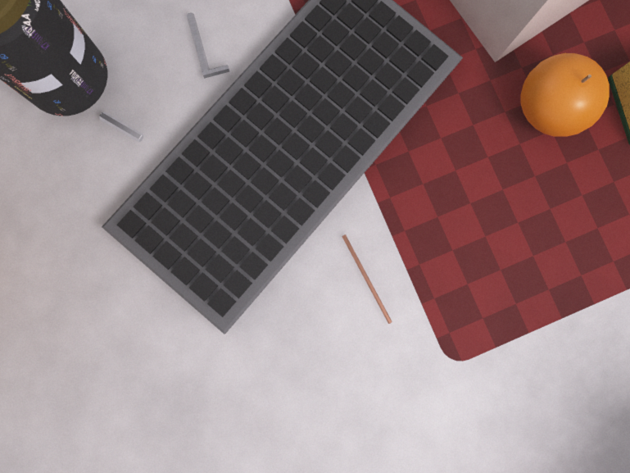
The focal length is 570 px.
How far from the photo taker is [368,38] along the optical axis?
1.540 feet

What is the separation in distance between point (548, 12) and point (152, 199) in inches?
13.30

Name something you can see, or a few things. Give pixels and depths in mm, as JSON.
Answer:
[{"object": "hex key", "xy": [201, 52], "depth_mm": 475}, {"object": "keyboard", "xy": [281, 149], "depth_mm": 459}]

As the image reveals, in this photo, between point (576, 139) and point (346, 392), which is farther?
point (576, 139)

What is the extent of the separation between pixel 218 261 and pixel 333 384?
13.5 cm

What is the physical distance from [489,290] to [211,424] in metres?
0.249

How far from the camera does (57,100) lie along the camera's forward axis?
1.416ft

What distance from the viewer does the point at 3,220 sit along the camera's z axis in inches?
18.08

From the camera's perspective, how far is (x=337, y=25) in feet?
1.541

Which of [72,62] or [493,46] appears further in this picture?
[493,46]

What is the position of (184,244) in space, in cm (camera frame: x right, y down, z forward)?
(-10.3, 0.6, 44.5)

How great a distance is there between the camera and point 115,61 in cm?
47.8

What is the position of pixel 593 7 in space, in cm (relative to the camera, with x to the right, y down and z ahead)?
(24.4, -20.0, 49.8)

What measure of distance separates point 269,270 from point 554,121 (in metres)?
0.250

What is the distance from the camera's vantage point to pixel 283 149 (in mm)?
459

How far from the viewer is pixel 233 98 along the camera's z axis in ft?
1.507

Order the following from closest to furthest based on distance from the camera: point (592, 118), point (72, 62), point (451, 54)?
point (72, 62), point (592, 118), point (451, 54)

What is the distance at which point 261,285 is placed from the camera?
44.7 cm
